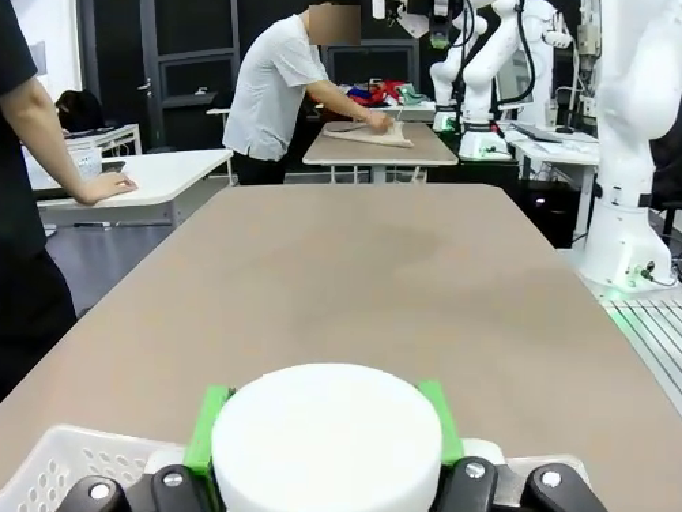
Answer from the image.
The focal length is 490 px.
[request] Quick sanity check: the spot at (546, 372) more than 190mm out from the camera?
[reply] Yes.
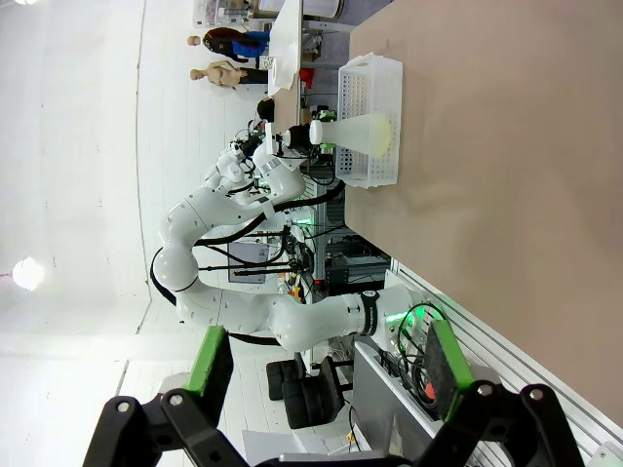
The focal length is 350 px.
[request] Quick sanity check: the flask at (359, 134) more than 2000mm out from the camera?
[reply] No.
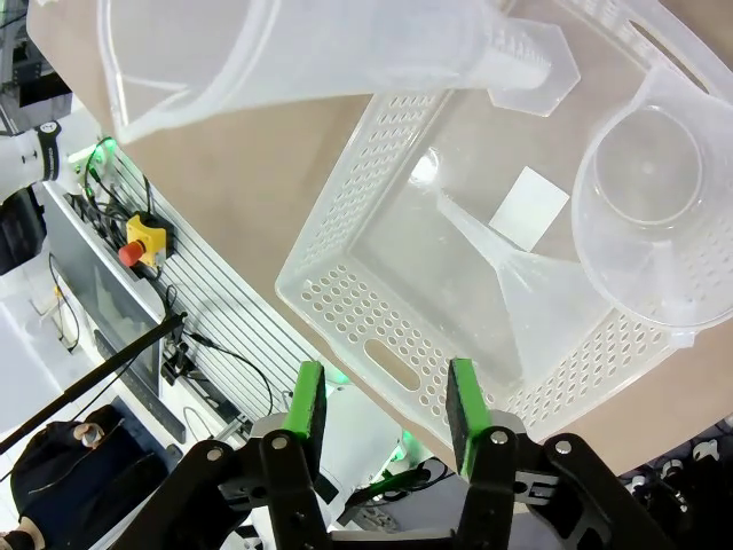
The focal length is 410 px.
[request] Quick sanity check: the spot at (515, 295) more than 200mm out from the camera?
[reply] Yes.
